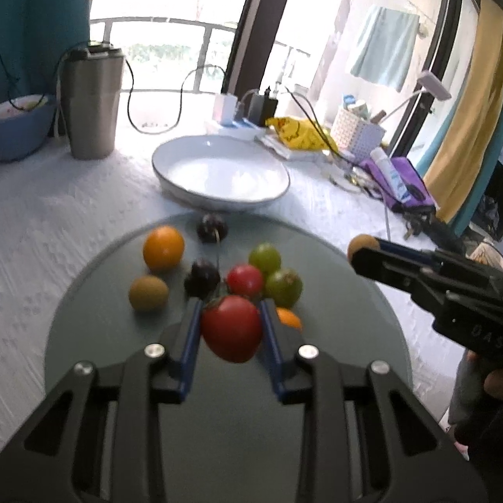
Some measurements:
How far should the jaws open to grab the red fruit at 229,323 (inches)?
For the red fruit at 229,323, the width is 1.1 in.
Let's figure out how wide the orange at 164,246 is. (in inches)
Width-wise, the orange at 164,246 comes in at 1.3 in.
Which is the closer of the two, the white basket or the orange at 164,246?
In the comparison between the white basket and the orange at 164,246, the closer to the camera is the orange.
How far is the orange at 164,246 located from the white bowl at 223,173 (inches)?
The distance from the orange at 164,246 to the white bowl at 223,173 is 7.0 in.
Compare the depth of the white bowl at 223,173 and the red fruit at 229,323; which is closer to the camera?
The white bowl at 223,173 and the red fruit at 229,323 differ in depth, and the closer of them is the red fruit.
